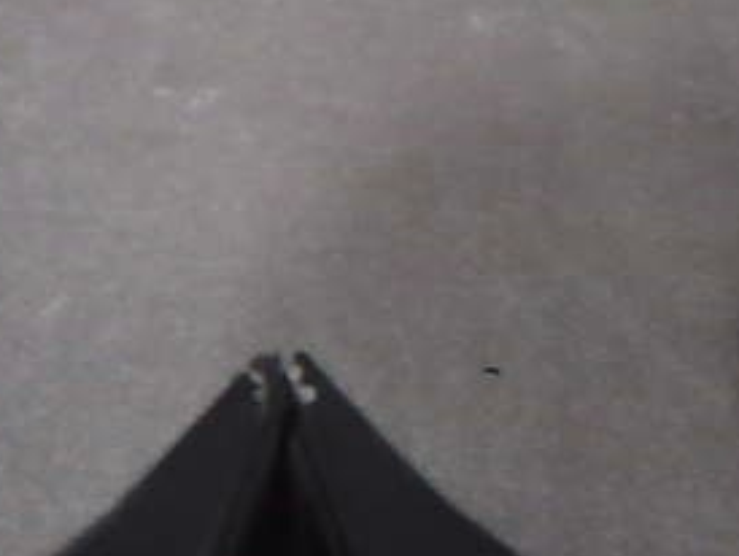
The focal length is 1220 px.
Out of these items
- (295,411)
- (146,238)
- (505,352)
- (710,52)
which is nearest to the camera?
(295,411)

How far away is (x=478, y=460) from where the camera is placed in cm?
28.6

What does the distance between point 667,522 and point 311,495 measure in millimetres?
190

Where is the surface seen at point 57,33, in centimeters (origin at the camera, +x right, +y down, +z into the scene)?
(-11.4, -8.9, 43.5)

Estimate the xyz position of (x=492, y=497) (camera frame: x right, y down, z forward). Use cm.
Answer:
(2.7, 4.8, 27.8)

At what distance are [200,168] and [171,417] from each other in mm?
105

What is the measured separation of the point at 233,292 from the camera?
326 mm

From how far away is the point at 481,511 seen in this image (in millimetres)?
275

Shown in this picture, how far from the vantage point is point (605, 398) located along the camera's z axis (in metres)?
0.304

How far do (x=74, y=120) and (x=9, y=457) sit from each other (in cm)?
14.5

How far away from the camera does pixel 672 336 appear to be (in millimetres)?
322

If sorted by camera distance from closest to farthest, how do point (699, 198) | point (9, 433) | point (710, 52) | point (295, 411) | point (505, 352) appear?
point (295, 411) < point (9, 433) < point (505, 352) < point (699, 198) < point (710, 52)

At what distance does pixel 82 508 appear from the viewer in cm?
26.7

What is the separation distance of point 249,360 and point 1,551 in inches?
3.01

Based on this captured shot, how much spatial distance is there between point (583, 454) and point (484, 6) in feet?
0.748

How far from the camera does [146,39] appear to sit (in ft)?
1.426

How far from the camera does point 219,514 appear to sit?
0.096 m

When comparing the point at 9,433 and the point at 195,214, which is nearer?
the point at 9,433

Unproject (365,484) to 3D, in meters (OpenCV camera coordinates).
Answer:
(0.000, 0.017, 0.102)

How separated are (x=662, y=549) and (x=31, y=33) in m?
0.286

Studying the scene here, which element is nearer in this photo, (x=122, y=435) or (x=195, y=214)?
(x=122, y=435)

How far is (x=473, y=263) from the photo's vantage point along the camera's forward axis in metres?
0.341

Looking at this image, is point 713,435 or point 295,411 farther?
point 713,435
